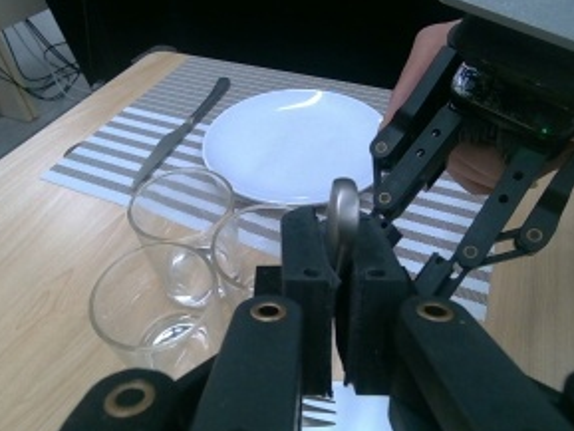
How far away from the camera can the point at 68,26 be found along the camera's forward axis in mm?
1387

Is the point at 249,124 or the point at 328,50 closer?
the point at 249,124

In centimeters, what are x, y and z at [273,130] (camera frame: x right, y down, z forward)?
(-1.6, -9.7, 49.4)

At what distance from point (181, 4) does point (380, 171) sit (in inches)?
55.67

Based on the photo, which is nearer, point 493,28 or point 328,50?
point 493,28

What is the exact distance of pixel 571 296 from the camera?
333 mm

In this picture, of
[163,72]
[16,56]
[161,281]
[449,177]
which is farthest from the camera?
[16,56]

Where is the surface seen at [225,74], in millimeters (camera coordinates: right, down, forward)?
(-86, -196, 600)

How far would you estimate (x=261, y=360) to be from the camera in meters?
0.06

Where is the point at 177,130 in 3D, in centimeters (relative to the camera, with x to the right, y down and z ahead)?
(-12.6, -9.9, 49.8)

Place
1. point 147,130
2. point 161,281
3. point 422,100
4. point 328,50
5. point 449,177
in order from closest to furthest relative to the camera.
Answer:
point 422,100
point 161,281
point 449,177
point 147,130
point 328,50

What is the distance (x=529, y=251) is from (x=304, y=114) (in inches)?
15.09

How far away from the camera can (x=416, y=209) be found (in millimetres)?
403

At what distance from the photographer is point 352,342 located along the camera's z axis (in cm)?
8.2

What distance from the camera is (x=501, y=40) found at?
0.504 feet

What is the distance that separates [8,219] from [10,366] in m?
0.16

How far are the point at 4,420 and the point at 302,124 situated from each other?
38.5 cm

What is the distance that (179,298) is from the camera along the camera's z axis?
0.32 metres

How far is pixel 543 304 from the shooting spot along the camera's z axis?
32.9 centimetres

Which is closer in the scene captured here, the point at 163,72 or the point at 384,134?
the point at 384,134

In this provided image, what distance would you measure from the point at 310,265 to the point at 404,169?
0.365 ft

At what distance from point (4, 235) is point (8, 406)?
0.17m

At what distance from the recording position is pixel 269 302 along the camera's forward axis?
2.94 inches
